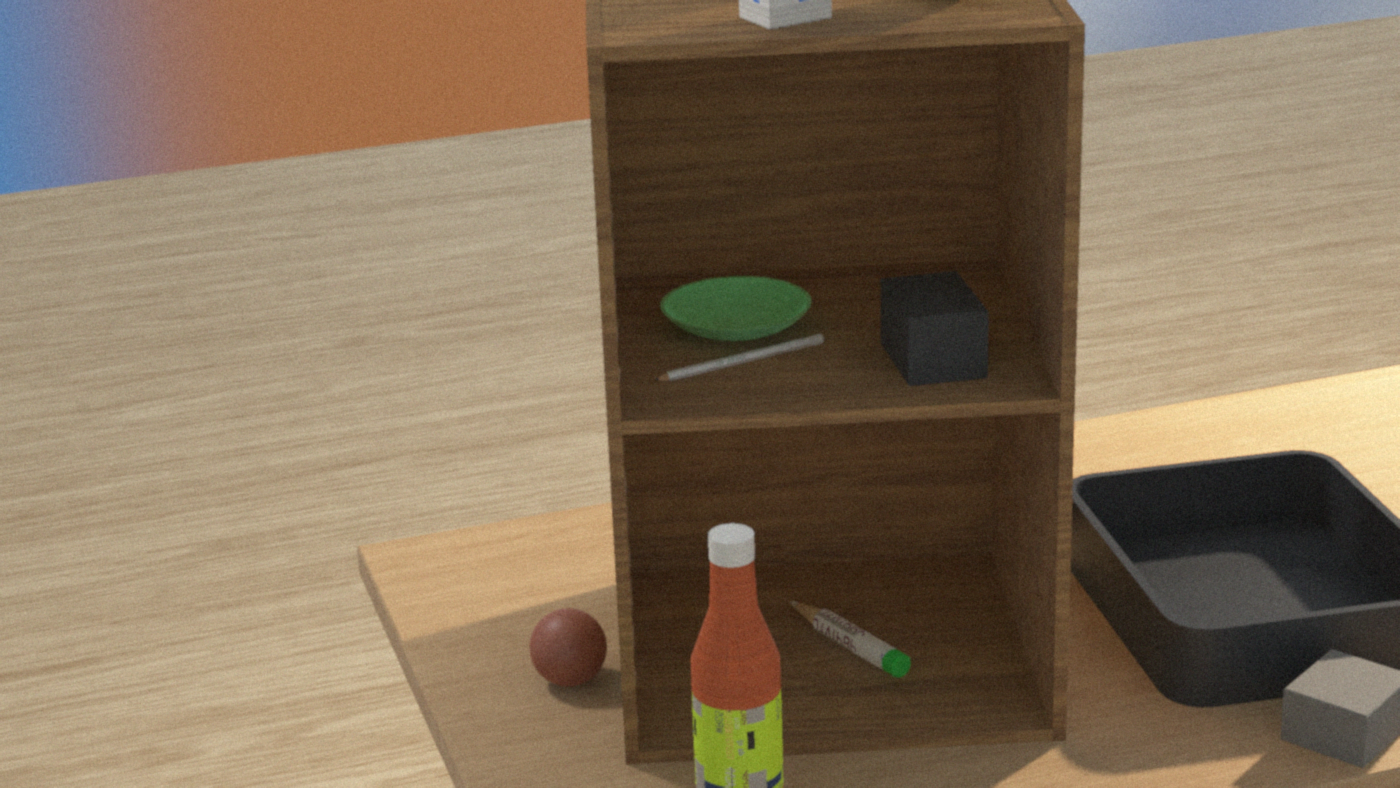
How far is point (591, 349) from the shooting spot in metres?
4.919

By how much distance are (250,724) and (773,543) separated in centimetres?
177.3

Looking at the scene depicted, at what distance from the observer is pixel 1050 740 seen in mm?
1787

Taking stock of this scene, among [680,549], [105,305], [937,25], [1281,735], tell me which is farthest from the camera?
[105,305]

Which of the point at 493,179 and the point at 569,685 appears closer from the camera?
the point at 569,685

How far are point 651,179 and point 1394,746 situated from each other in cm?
69.9

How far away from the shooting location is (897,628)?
1.932 m

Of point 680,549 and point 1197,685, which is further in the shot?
point 680,549

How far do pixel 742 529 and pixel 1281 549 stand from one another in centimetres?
63.9

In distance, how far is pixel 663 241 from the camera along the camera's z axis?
1922 millimetres

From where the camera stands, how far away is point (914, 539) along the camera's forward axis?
2.035 metres

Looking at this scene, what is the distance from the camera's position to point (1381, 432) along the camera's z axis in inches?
89.15

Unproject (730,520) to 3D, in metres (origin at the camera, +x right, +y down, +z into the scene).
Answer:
(0.025, 0.105, 2.021)

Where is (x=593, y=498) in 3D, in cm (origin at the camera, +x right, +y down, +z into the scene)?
(-18.7, 18.3, 427.8)

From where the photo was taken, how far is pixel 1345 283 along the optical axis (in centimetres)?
510.9

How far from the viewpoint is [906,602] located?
1971mm

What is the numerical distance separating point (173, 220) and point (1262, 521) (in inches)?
160.86
